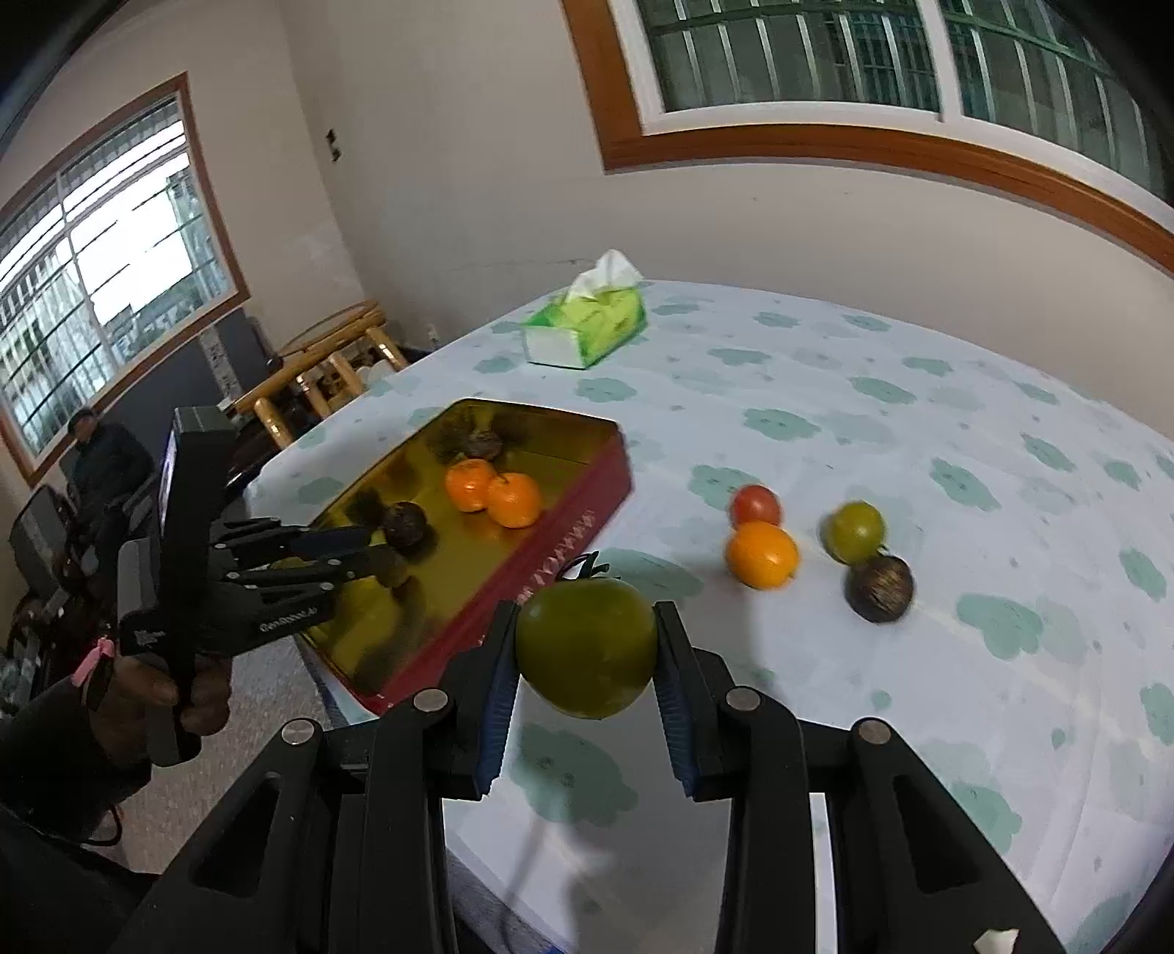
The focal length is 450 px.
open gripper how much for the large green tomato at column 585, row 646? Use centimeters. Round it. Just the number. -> 4
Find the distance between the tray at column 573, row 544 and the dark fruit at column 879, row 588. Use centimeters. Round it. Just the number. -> 18
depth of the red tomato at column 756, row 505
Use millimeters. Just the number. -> 250
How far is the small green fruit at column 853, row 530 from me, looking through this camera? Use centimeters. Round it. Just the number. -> 22
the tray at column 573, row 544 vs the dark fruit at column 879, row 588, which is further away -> tray
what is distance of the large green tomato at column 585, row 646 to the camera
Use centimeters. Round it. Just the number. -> 10
